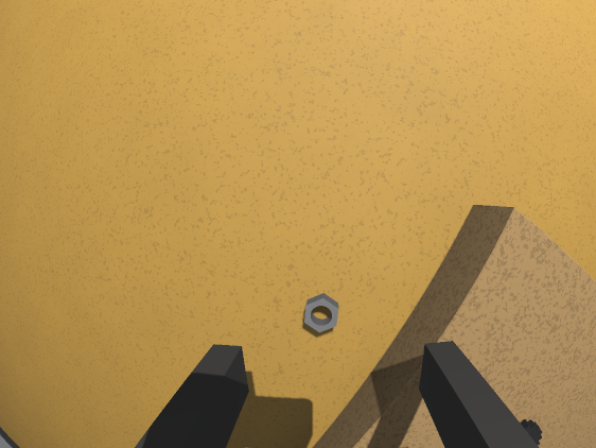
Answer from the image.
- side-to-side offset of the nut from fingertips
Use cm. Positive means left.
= 0.7
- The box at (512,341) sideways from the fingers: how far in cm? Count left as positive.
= -9.7
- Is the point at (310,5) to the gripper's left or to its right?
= left
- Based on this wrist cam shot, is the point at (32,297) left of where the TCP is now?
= Yep
